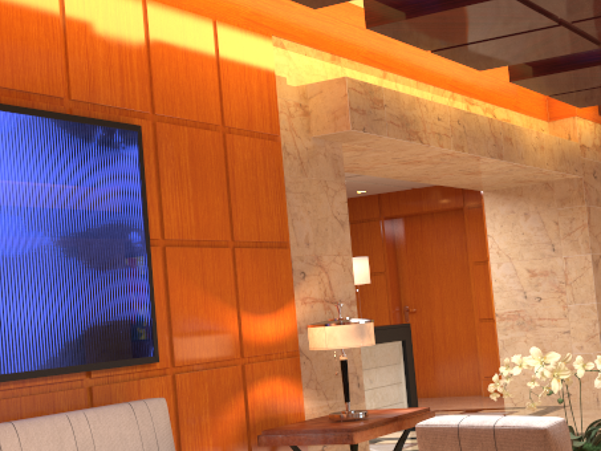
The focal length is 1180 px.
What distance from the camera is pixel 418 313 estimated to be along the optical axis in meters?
17.3

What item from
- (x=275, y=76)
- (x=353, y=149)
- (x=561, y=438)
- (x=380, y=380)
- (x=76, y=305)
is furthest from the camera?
(x=380, y=380)

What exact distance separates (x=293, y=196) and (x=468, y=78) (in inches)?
163

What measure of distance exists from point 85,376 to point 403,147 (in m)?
4.62

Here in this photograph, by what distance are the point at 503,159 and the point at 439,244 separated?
521 centimetres

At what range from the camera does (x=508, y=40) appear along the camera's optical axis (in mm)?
8948

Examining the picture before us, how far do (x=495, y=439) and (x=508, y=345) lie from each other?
11.5m

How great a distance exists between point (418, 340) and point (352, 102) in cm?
865

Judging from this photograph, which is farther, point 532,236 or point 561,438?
point 532,236

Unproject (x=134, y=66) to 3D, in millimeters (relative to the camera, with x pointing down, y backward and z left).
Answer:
(-989, -7314, 1034)

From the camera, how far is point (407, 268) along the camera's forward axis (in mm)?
17432

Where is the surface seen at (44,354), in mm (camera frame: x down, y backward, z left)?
(689, -6246, 1364)

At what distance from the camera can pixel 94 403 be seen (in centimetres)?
663

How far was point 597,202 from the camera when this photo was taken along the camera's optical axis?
48.9ft

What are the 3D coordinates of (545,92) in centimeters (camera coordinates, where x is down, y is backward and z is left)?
(-129, -1137, -237)

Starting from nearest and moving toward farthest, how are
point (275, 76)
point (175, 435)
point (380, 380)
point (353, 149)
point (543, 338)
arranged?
1. point (175, 435)
2. point (275, 76)
3. point (353, 149)
4. point (380, 380)
5. point (543, 338)

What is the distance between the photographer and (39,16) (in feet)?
21.6

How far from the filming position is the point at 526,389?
14.7m

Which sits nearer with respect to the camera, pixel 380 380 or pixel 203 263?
pixel 203 263

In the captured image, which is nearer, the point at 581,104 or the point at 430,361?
the point at 581,104

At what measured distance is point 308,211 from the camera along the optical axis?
912 centimetres

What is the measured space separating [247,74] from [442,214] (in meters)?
9.08

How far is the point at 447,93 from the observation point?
11.9 meters
